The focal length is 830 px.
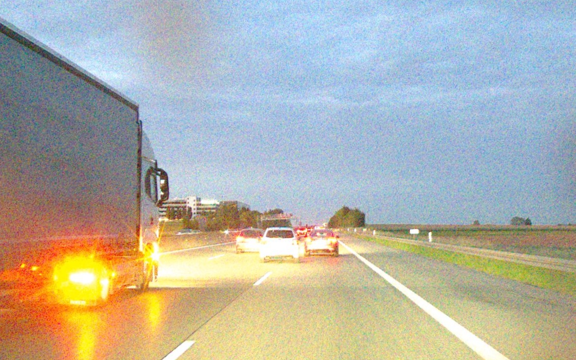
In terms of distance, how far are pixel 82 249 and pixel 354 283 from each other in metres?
10.4

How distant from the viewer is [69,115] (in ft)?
44.4

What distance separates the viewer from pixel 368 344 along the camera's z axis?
35.1 feet

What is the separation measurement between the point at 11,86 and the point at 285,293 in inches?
370

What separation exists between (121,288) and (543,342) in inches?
377

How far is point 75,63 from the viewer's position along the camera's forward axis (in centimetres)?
1389

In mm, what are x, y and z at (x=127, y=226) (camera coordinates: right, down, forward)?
(-3296, 916, 17295)

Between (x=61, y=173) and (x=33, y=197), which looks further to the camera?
(x=61, y=173)

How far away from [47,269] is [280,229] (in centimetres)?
2126

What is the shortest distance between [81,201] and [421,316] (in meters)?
6.10

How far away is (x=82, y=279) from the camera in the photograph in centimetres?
1481

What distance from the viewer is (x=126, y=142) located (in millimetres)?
17734

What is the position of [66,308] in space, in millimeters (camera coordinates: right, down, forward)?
(-3684, 2051, 14015)

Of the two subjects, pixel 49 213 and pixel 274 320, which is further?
pixel 274 320

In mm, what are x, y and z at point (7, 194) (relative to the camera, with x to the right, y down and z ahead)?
(-3610, 183, 11009)

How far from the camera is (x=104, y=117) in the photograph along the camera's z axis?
1584 cm

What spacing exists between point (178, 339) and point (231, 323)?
6.36 feet

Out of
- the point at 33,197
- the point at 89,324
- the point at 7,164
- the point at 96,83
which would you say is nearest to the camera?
the point at 7,164

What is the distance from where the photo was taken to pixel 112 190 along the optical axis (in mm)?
16313

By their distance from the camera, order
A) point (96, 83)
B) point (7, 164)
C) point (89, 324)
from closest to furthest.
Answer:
1. point (7, 164)
2. point (89, 324)
3. point (96, 83)

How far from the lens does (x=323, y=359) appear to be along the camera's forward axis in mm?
9580

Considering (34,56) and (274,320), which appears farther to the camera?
(274,320)

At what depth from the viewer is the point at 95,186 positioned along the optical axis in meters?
15.1
